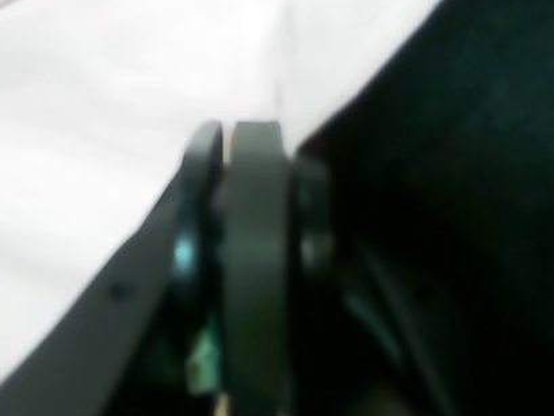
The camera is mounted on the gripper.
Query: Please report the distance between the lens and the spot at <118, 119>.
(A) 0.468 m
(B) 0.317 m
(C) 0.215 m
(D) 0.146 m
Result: (D) 0.146 m
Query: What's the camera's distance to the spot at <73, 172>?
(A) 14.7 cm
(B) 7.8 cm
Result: (A) 14.7 cm
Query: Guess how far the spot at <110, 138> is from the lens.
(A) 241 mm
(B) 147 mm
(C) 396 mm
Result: (B) 147 mm
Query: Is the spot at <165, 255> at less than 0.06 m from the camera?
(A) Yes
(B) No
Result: (B) No
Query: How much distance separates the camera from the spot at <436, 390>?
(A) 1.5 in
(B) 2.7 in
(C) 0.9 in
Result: (B) 2.7 in
